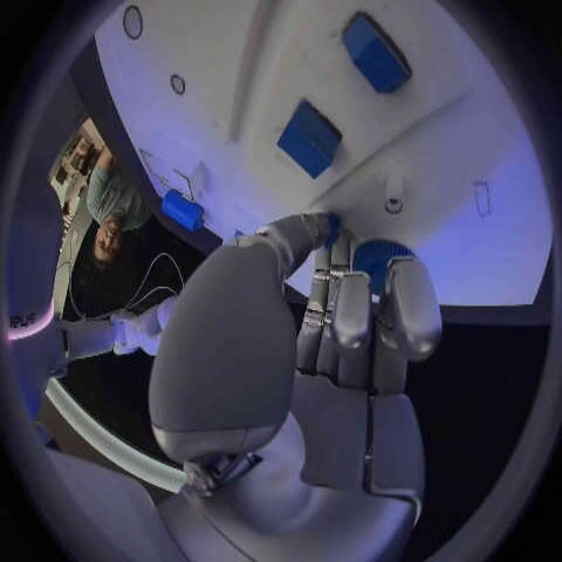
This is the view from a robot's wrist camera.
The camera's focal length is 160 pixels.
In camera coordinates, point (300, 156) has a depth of 6 cm.
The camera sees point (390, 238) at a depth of 10 cm.
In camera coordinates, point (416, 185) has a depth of 6 cm.
